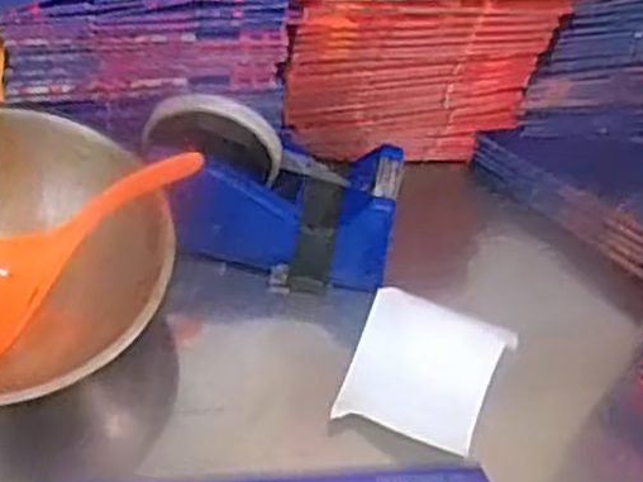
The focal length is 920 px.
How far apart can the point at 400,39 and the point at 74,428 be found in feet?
1.03

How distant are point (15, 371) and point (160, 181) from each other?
0.463 feet

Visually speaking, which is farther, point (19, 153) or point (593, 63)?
point (593, 63)

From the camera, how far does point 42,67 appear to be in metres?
0.54

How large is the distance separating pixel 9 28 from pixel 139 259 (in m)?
0.15

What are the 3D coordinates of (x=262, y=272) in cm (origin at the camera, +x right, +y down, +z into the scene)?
(-3.7, 2.0, 57.5)

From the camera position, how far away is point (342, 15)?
544mm

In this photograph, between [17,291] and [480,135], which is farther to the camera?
[480,135]

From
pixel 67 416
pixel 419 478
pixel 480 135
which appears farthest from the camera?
pixel 480 135

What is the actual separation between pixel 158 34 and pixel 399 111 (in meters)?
0.17

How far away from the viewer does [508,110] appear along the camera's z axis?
2.088 feet

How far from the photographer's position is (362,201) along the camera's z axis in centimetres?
54.4

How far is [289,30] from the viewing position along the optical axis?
0.55 m

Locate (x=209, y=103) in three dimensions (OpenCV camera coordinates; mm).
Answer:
(-64, -78, 523)

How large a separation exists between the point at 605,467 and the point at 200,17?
40.6cm

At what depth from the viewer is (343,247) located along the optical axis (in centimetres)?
55.4

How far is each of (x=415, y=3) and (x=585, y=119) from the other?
168 mm

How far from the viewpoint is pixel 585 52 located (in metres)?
0.61

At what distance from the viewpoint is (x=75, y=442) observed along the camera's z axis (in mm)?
573

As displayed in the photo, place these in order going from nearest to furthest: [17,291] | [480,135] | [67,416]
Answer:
[17,291]
[67,416]
[480,135]

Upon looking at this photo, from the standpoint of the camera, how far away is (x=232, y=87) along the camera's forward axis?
565 millimetres

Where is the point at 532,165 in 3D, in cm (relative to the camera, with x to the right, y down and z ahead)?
(14.1, -5.1, 63.3)
